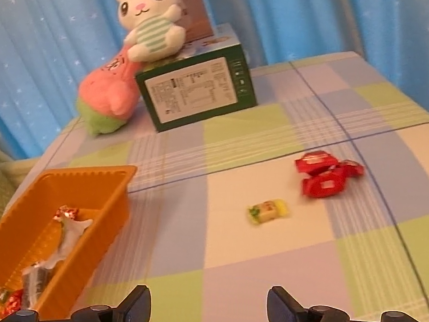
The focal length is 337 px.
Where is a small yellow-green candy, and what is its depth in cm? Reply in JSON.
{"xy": [267, 211], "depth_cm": 39.3}
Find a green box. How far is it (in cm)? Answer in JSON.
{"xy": [196, 89], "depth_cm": 59.3}
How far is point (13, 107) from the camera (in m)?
1.24
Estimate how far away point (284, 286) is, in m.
0.33
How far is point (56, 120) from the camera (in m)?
1.27
